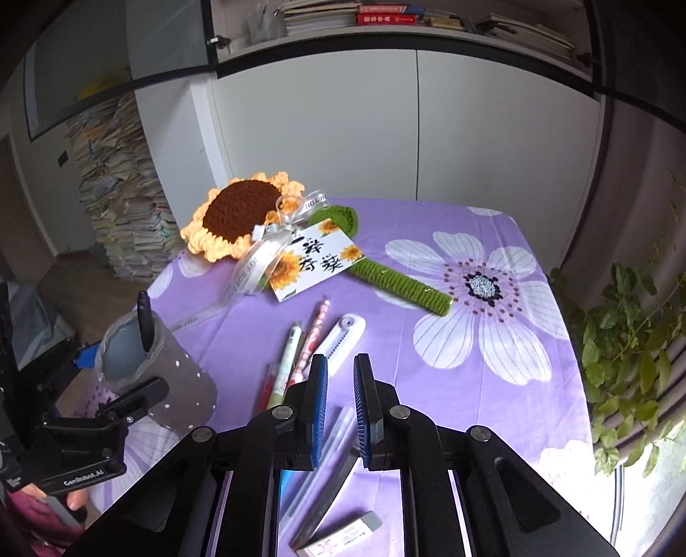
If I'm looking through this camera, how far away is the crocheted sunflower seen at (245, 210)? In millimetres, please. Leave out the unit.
347
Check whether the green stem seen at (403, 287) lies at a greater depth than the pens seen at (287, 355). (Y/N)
Y
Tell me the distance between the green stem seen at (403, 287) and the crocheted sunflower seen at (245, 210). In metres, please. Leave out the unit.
0.242
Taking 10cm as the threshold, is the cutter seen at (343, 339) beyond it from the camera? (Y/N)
Y
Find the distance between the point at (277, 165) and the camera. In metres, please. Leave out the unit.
0.655
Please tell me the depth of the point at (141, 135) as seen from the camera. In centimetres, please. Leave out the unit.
60.1
